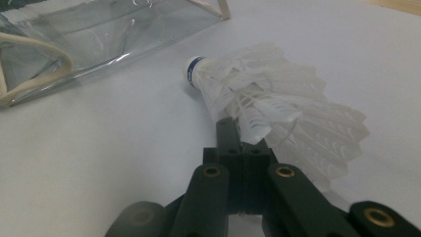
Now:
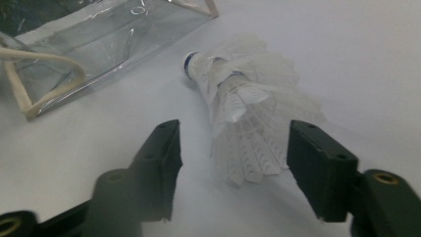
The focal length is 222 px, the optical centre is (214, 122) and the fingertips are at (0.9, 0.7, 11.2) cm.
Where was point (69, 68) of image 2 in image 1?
[56, 56]
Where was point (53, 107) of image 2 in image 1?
[30, 98]
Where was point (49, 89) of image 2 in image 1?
[29, 77]
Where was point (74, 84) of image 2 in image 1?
[59, 74]
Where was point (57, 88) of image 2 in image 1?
[38, 77]
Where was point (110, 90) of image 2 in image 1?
[98, 86]
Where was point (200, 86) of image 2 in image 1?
[205, 96]
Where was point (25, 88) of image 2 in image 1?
[4, 71]
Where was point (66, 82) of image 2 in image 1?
[50, 71]
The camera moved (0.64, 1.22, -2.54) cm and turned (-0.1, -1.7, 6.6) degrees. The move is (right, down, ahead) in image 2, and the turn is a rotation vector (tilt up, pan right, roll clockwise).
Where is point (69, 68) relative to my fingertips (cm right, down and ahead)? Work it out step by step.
Same point in image 1: (56, 56)
Lens distortion: small
Without the rotation = (56, 56) rotated by (0.1, 1.7, -6.6) degrees = (59, 75)
Shift in x = 59 − 69 = -10 px
Pixels from centre = 59 − 214 = -155 px
Depth = (focal length × move right − pixels from centre × move ahead) / shift = (222 × 0.64 − (-155) × (-2.54)) / (-10) = (142.08 − 393.7) / (-10) = -251.62 / (-10) = 25.2 cm
Right of the camera = (x − centre x) × depth / focal length = (69 − 214) × 25.2 / 222 = -16.5 cm
Down from the camera = (y − centre y) × depth / focal length = (68 − 122) × 25.2 / 222 = -6.1 cm
From the fingertips = (right, down, depth) − fingertips = (-16.5, -6.1, 25.2) − (0.9, 0.7, 11.2) = (-17.4, -6.8, 14.0) cm
Between the fingers? no
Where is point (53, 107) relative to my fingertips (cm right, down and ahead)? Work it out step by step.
Same point in image 1: (30, 98)
Lens distortion: small
Without the rotation = (30, 98) rotated by (0.1, 1.7, -6.6) degrees = (39, 119)
Shift in x = 39 − 53 = -14 px
Pixels from centre = 39 − 214 = -175 px
Depth = (focal length × move right − pixels from centre × move ahead) / shift = (222 × 0.64 − (-175) × (-2.54)) / (-14) = (142.08 − 444.5) / (-14) = -302.42 / (-14) = 21.6 cm
Right of the camera ≈ -15.9 cm
Down from the camera ≈ -1.4 cm
From the fingertips = (right, down, depth) − fingertips = (-15.9, -1.4, 21.6) − (0.9, 0.7, 11.2) = (-16.8, -2.1, 10.4) cm
Between the fingers? no
